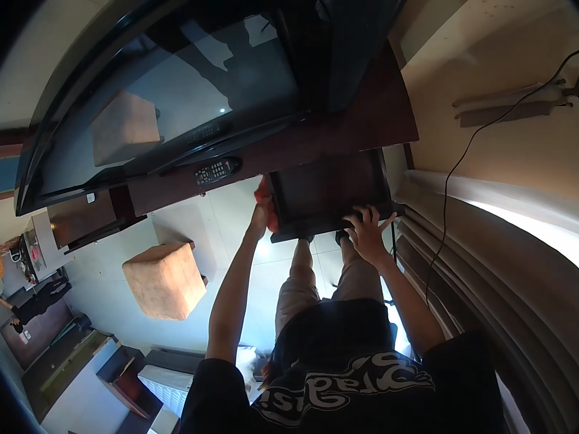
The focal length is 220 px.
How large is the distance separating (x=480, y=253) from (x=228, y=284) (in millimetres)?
594

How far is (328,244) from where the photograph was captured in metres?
1.339

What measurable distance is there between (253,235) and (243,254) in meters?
0.058

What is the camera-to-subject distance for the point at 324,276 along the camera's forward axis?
139.2cm

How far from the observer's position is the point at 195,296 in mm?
1316

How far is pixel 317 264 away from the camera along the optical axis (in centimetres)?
139.6

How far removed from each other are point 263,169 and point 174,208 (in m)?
1.143

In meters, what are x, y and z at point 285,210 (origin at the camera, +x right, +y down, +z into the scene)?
(-0.013, -0.021, 0.729)

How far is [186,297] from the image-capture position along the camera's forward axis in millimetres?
1219

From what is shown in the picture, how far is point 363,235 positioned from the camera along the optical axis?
1.807 feet

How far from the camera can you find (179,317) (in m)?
1.126

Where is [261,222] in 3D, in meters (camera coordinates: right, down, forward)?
(-0.072, 0.014, 0.565)

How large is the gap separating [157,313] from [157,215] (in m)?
0.740

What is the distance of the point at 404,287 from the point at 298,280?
0.409 meters

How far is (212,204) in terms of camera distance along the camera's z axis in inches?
54.62

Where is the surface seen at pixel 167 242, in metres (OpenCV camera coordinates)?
(-0.987, 0.201, 1.603)

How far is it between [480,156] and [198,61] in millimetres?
865

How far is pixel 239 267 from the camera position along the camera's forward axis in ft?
1.619
